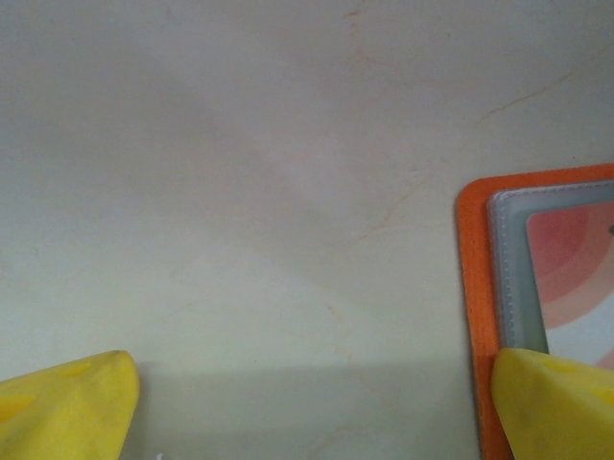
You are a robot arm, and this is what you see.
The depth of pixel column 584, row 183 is 97 mm.
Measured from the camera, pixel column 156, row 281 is 100 mm away.
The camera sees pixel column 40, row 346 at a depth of 101 mm.
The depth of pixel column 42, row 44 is 102 mm.
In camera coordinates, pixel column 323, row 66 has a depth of 100 mm.
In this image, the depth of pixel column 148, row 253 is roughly 101 mm.
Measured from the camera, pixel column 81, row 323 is 101 mm away.
